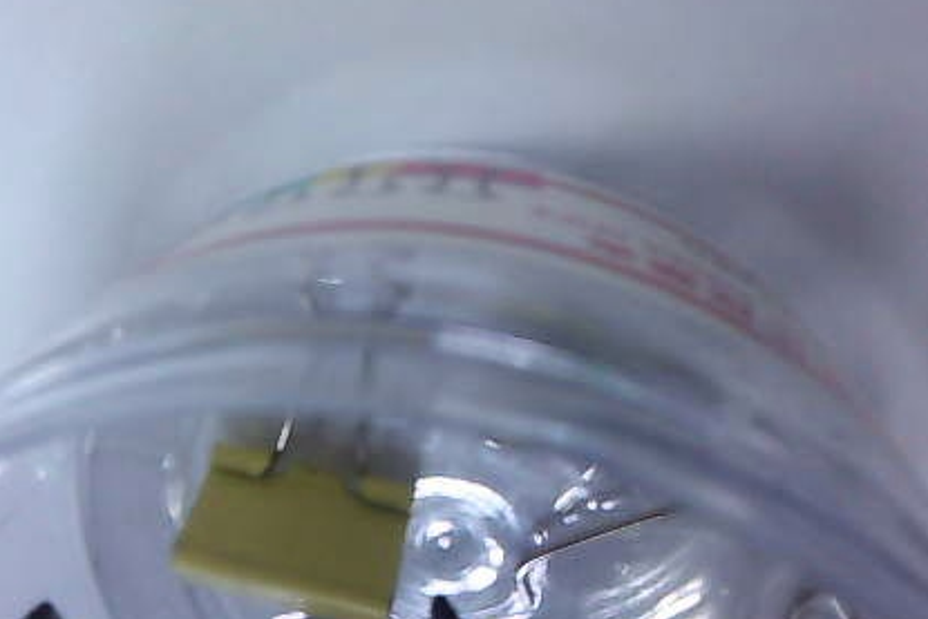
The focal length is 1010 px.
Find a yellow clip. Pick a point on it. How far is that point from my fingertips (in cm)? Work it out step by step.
Where the fingertips would meet: pixel (253, 614), depth ≈ 9.6 cm
Yellow clip: pixel (294, 532), depth ≈ 11.2 cm
Ahead = object depth - fingertip depth = 11.2 - 9.6 = 1.6 cm
Right of the fingertips ≈ 0.3 cm
Down from the fingertips ≈ -0.2 cm
Straight-line distance = √(ahead² + right² + down²) = √(1.6² + 0.3² + (-0.2)²) = 1.6 cm
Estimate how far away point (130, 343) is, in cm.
12.6
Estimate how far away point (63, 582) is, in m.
0.14
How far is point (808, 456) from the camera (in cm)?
11.0
